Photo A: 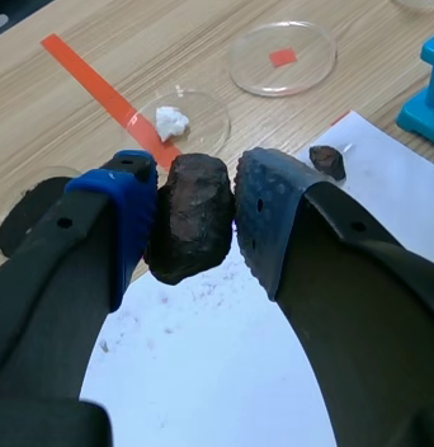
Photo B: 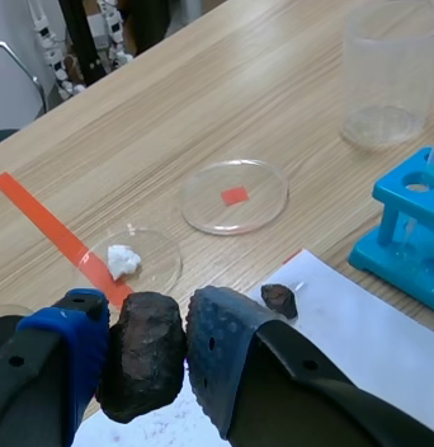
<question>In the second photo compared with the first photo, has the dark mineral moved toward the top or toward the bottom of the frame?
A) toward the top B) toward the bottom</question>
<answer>B</answer>
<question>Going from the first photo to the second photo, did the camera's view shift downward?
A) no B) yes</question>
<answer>A</answer>
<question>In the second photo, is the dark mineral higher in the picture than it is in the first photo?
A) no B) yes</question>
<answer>A</answer>
